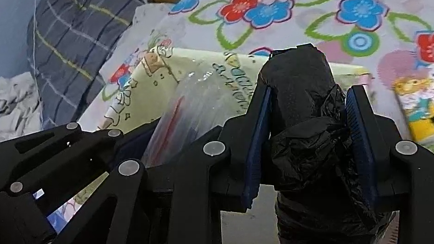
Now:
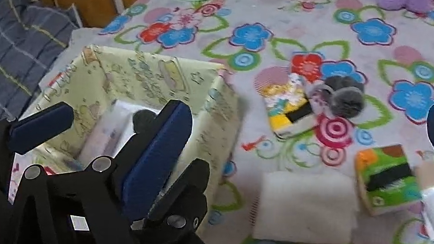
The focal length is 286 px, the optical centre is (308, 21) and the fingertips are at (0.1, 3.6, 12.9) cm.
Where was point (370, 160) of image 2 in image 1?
out of view
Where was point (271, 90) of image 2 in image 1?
[407, 86]
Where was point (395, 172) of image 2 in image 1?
out of view
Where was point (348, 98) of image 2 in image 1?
out of view
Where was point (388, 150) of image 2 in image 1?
out of view
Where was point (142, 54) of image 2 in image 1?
[234, 54]
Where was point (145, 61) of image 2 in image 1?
[240, 67]
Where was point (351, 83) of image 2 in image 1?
out of view
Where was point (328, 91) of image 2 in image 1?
out of view
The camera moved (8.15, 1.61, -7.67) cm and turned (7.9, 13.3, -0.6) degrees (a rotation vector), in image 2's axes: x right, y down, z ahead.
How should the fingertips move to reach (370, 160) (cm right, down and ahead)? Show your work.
Match in image 1: out of view, so can't triangulate
Estimated depth ≈ 26.5 cm
Right of the camera ≈ 6.4 cm
Down from the camera ≈ 14.3 cm
From the fingertips = (right, down, depth) - fingertips = (6.4, 14.3, 26.5) - (0.1, 3.6, 12.9) = (6.3, 10.7, 13.6) cm
Between the fingers? no
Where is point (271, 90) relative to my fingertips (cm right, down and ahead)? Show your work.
Match in image 1: (407, 86)
Lens distortion: too large to triangulate
Estimated depth ≈ 34.6 cm
Right of the camera ≈ -4.6 cm
Down from the camera ≈ 8.6 cm
From the fingertips = (right, down, depth) - fingertips = (-4.6, 8.6, 34.6) - (0.1, 3.6, 12.9) = (-4.7, 5.0, 21.7) cm
Between the fingers? no
